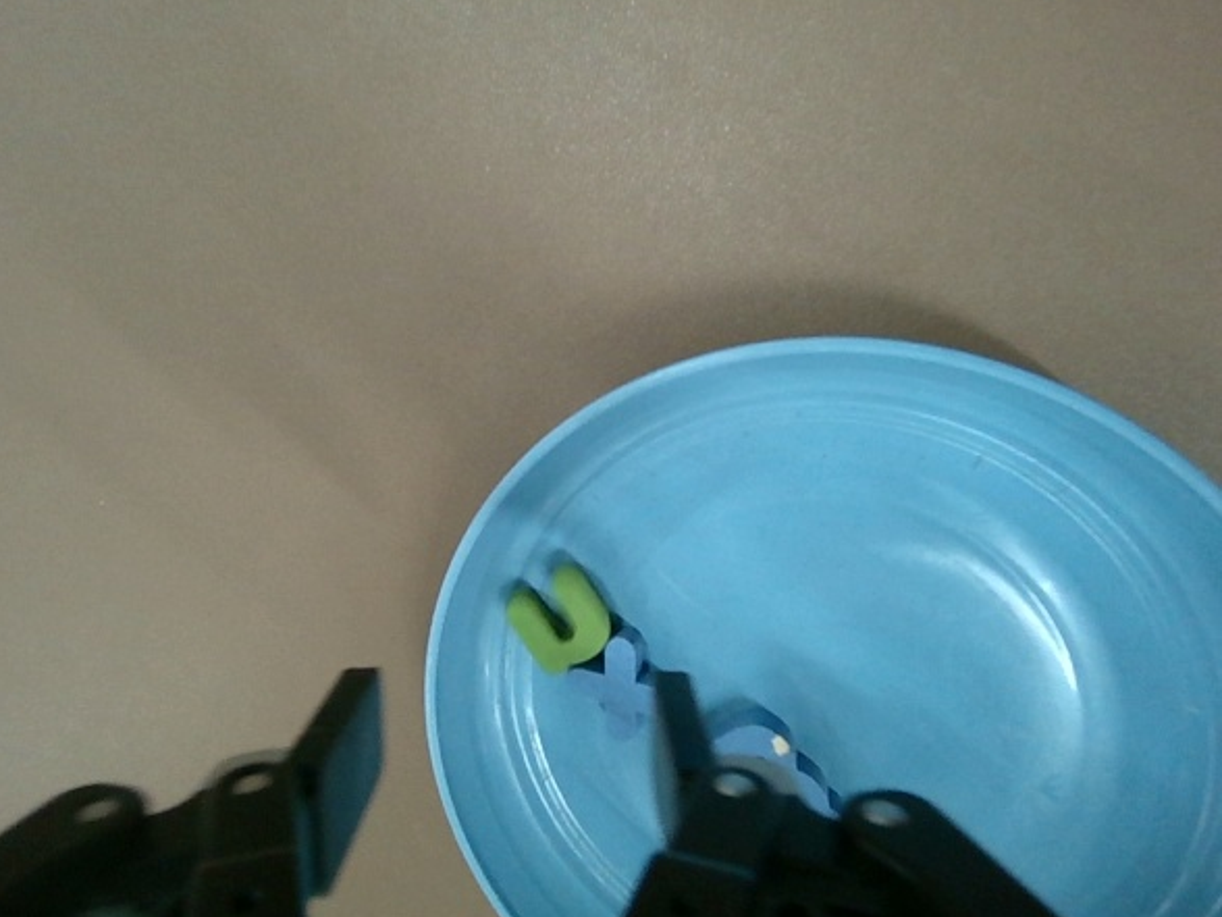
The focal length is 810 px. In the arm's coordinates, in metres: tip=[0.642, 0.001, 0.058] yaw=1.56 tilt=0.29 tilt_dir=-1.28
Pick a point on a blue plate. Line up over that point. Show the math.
Blue plate: pixel (905, 545)
Spot straight below the gripper: (575, 641)
Error right in the picture ≈ 0.080 m
Error up in the picture ≈ 0.029 m
Picture right, in the arm's axes = (cos(yaw), sin(yaw)) = (cos(1.56), sin(1.56)) = (0.011, 1.000)
Picture up, in the arm's axes = (-sin(yaw), cos(yaw)) = (-1.000, 0.011)
Move = error right * picture right + error up * picture up = 0.080 * (0.011, 1.000) + 0.029 * (-1.000, 0.011) = (-0.028, 0.080) m
Goal = tip + move = (0.642, 0.001) + (-0.028, 0.080) = (0.614, 0.081) m
Length of the move = sqrt((-0.028)^2 + 0.080^2) = 0.085 m
Lined up before the move (within 0.02 m)? 0.085 >= 0.02, so no
